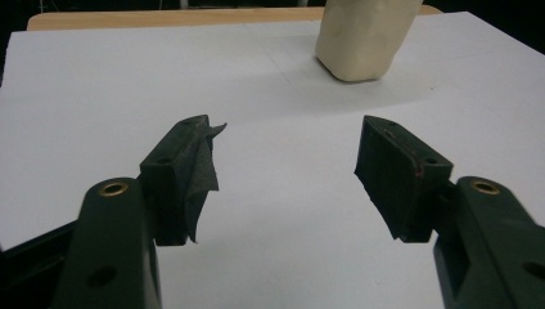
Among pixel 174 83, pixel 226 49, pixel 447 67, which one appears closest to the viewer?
pixel 174 83

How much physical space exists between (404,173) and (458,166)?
244 mm

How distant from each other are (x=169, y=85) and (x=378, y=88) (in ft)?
0.83

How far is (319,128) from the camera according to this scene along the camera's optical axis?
0.29 metres

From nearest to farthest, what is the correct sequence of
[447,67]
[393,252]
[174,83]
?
[393,252] → [174,83] → [447,67]

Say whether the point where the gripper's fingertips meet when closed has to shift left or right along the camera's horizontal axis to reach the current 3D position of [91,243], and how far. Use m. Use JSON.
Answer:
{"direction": "left", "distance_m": 0.042}

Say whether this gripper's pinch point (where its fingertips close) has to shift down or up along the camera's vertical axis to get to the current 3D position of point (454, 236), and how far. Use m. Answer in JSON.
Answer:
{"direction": "down", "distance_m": 0.026}

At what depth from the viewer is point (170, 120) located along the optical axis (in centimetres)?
26.1

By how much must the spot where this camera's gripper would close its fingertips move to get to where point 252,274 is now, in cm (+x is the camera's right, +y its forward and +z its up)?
(-1.8, 7.2, -8.2)

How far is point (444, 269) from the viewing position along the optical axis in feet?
0.24

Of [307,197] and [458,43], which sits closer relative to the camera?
[307,197]

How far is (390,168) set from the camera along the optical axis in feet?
0.30

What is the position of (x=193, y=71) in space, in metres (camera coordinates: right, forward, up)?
(-0.091, 0.319, 0.095)

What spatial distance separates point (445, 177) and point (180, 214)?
0.08 meters

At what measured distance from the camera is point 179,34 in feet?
1.22

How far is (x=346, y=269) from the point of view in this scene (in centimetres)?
19.2

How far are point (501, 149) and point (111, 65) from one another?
1.454 feet

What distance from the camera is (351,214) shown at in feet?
0.73

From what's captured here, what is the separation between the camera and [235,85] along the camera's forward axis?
31.3 cm

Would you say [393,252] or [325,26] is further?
[325,26]

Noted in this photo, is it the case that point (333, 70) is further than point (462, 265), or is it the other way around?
point (333, 70)

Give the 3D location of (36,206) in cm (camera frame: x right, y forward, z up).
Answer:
(-15.9, 18.7, -3.5)

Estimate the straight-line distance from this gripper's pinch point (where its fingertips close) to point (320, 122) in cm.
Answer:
19.2

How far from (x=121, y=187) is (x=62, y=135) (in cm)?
20.6

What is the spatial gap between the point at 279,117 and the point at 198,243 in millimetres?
151

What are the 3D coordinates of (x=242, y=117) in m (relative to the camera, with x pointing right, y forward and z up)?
(-0.030, 0.279, 0.037)

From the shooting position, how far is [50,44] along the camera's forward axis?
31.1 cm
